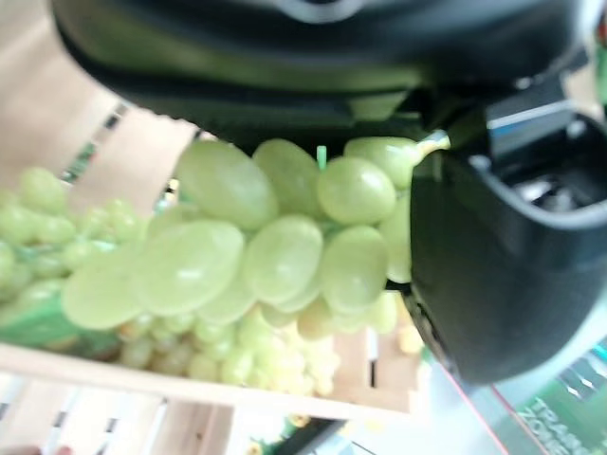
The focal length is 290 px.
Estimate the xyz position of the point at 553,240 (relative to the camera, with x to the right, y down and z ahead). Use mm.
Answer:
(39, 1, 49)

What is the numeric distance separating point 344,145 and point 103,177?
0.288m

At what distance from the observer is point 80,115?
10.92 inches

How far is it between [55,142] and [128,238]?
0.460 ft

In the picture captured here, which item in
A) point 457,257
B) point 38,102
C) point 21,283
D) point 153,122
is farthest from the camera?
point 153,122

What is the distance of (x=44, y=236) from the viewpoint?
0.167 meters

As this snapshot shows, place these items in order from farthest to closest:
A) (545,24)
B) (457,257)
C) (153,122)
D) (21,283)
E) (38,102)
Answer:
(153,122) → (38,102) → (21,283) → (457,257) → (545,24)

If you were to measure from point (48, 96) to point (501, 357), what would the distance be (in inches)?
14.64

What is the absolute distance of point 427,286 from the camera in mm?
74

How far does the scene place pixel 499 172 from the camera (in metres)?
0.054

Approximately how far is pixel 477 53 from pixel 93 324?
0.368 ft

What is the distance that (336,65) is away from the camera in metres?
0.048

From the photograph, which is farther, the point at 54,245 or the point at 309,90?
the point at 54,245

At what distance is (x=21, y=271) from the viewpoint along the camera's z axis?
0.498 ft

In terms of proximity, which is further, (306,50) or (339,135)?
(339,135)

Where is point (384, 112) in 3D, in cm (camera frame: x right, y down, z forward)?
(1.3, -2.5, 5.8)

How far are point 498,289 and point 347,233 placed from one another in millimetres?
36

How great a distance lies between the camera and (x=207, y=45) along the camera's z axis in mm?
46

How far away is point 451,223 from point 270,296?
0.046m

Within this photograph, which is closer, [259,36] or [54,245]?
[259,36]

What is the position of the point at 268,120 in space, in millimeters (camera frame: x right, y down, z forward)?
(-11, -25, 63)

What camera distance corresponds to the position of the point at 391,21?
0.044 meters

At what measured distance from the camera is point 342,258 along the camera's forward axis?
0.077m
